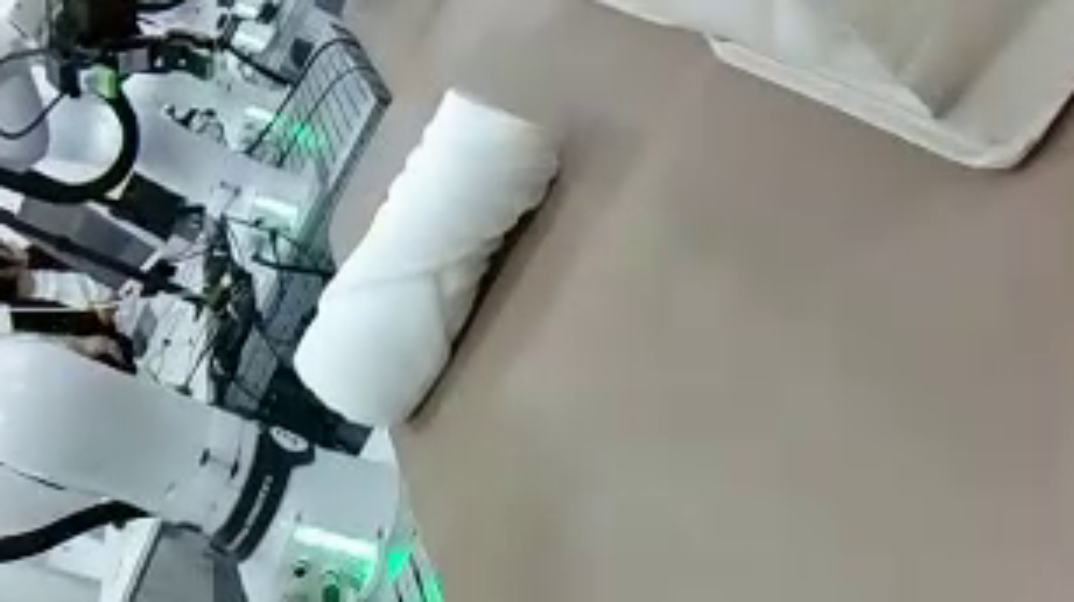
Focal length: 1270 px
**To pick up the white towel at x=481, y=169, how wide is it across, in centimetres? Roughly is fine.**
Around 8 centimetres

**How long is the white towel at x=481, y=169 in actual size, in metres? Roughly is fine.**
Around 0.21 metres

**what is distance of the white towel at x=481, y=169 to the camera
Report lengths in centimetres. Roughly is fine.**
Around 72 centimetres

